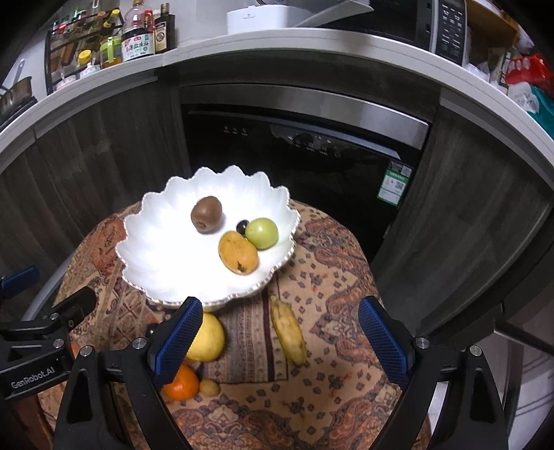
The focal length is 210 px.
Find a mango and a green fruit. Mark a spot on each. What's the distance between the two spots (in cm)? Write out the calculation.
Mango: at (238, 253), depth ≈ 28.9 cm
Green fruit: at (262, 233), depth ≈ 30.9 cm
Gap in the image plane ≈ 4.2 cm
Depth gap = 30.9 − 28.9 = 2.0 cm
Distance = √(gap in the image plane² + depth gap²) = √(4.2² + 2.0²) = 4.7 cm
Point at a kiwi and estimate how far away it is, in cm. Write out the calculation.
Position in the image: (207, 215)
Edge pixels: (204, 197), (210, 233)
Size in the image = √((210 − 204)² + (233 − 197)²) = 36 px
Real size ≈ 6.1 cm
Distance from the camera = focal length × real size / size in the image = 210 × 6.1 / 36 = 35.6 cm
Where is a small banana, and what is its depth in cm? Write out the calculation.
Position in the image: (288, 331)
Edge pixels: (275, 334), (299, 325)
Size in the image = √((299 − 275)² + (334 − 325)²) = 26 px
Real size ≈ 3.0 cm
Distance from the camera = focal length × real size / size in the image = 210 × 3.0 / 26 = 24.2 cm
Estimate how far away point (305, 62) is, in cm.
27.4
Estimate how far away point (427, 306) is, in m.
0.49
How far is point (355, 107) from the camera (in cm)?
29.2
